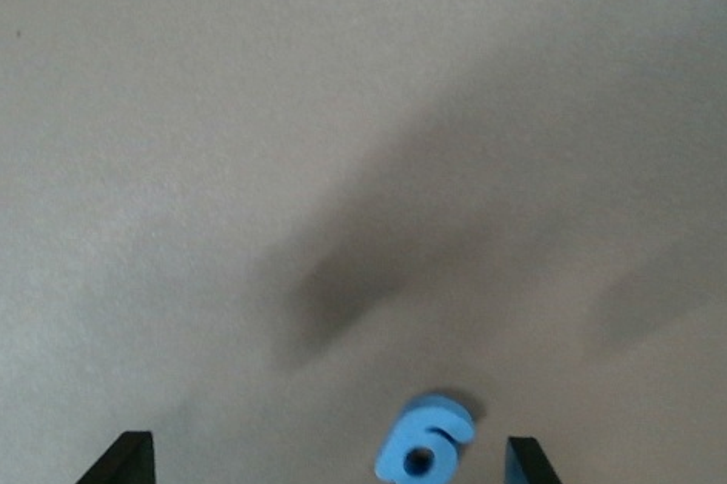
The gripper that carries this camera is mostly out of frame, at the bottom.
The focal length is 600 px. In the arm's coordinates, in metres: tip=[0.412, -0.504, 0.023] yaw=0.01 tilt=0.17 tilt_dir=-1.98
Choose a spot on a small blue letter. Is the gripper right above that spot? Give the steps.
Small blue letter: pixel (422, 446)
Where the gripper would land: (343, 405)
Error right in the image ≈ 0.025 m
Error up in the image ≈ -0.010 m
Image right, in the arm's axes = (cos(yaw), sin(yaw)) = (cos(0.01), sin(0.01)) = (1.000, 0.010)
Image up, in the arm's axes = (-sin(yaw), cos(yaw)) = (-0.010, 1.000)
Move = error right × image right + error up × image up = 0.025 × (1.000, 0.010) + (-0.010) × (-0.010, 1.000) = (0.025, -0.010) m
Target = tip + move = (0.412, -0.504) + (0.025, -0.010) = (0.437, -0.514) m
Distance to move = √(0.025² + (-0.010)²) = 0.027 m
Lined up (within 0.02 m)? 0.027 ≥ 0.02, so no
